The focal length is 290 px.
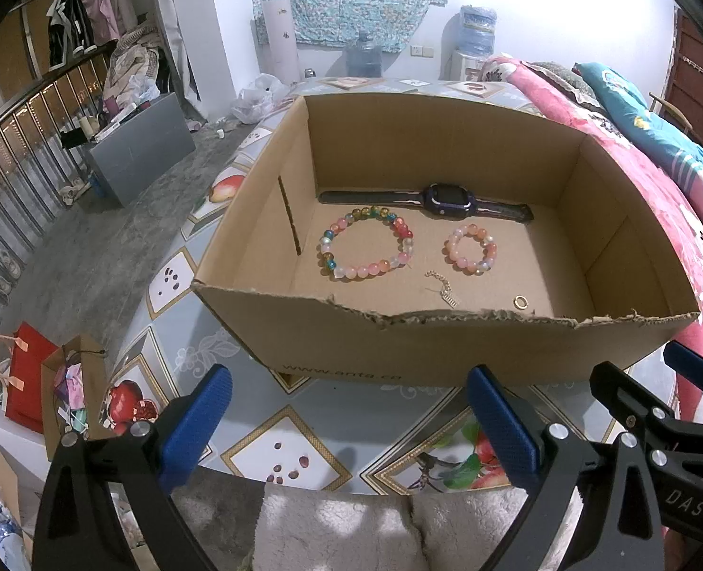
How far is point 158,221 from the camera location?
1046 mm

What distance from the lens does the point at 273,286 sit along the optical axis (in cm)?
20.5

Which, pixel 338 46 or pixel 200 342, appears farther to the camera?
pixel 338 46

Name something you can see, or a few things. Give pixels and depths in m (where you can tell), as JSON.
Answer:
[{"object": "grey box", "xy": [137, 148], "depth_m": 1.051}, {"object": "gold ring", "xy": [520, 302]}, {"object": "railing", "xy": [9, 169]}, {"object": "large multicolour bead bracelet", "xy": [367, 248]}, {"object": "red bag", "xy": [26, 378]}, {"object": "open cardboard box", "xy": [441, 349], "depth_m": 0.131}]

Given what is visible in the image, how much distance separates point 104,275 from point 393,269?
126.2 centimetres

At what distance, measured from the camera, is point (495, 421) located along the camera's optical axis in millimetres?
78

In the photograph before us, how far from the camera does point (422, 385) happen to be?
0.187 metres

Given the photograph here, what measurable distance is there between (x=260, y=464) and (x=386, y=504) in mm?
91

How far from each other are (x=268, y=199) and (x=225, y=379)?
12.7cm

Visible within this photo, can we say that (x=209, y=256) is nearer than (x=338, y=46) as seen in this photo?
Yes

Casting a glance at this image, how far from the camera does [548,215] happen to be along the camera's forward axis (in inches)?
11.23

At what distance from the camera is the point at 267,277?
0.194 m

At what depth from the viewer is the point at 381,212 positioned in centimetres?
28.7

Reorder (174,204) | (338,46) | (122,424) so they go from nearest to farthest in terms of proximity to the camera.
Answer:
(122,424) → (174,204) → (338,46)

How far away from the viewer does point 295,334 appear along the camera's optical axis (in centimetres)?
13.7

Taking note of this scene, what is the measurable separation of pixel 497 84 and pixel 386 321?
30.56 inches

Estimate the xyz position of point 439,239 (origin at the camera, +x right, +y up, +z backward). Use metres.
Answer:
(0.085, 0.044, -0.269)

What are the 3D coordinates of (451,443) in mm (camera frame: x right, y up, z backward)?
(68, -107, -168)
